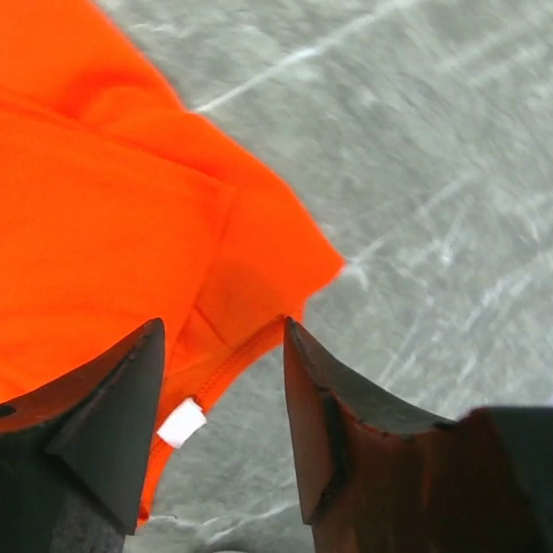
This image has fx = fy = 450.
Query: Pulling the orange fabric at <51, 206> to centre it in the picture: is the trailing edge its left or right side?
Options: left | right
Result: left
Query: Which way should the camera turn, left or right, for the orange fabric at <51, 206> to leave the frame before whatever is at the centre of the current view does?
Options: left | right
Result: right
